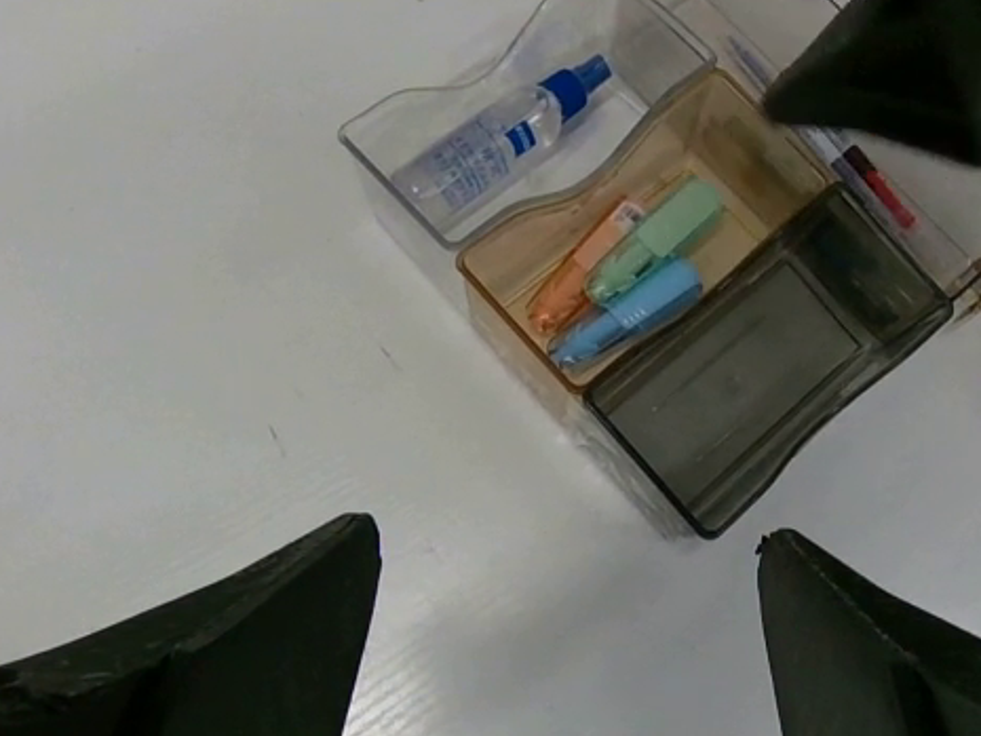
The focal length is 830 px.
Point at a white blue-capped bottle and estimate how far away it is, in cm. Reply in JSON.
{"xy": [492, 150], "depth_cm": 39.6}
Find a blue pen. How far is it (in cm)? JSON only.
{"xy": [669, 292], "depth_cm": 40.5}
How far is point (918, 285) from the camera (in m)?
0.37
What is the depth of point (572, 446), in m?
0.40
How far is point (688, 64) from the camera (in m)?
0.40
